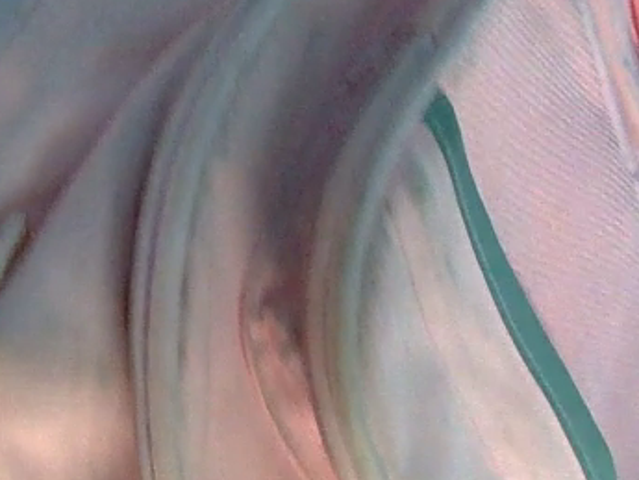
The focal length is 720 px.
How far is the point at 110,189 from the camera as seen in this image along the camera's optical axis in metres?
0.136

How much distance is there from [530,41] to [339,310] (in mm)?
95

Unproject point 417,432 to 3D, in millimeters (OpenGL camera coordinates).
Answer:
(20, -40, -150)

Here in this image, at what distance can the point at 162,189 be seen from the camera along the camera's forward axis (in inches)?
5.29

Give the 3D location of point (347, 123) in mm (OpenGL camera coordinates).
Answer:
(6, 24, -155)

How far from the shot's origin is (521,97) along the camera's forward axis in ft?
0.613

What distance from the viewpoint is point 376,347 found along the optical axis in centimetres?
14.1

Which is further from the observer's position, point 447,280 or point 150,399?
point 447,280

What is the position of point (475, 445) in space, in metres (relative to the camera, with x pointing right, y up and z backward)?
(0.035, -0.047, -0.167)

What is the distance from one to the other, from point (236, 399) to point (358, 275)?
0.110 ft

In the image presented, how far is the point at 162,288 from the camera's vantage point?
0.130 m

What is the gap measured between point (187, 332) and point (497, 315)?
0.252 ft

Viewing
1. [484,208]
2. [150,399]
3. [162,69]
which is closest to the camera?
[150,399]

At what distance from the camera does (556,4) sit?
0.645 ft

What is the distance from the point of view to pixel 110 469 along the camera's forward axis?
128 mm

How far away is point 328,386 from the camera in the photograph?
0.135 m

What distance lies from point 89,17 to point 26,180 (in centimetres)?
4.1

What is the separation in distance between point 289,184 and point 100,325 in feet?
0.157

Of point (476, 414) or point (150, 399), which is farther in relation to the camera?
point (476, 414)

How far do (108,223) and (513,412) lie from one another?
106 millimetres

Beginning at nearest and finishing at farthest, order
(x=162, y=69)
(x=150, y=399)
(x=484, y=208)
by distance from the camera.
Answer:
1. (x=150, y=399)
2. (x=162, y=69)
3. (x=484, y=208)

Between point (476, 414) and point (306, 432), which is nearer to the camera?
point (306, 432)

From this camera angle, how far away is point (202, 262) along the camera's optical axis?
136 mm
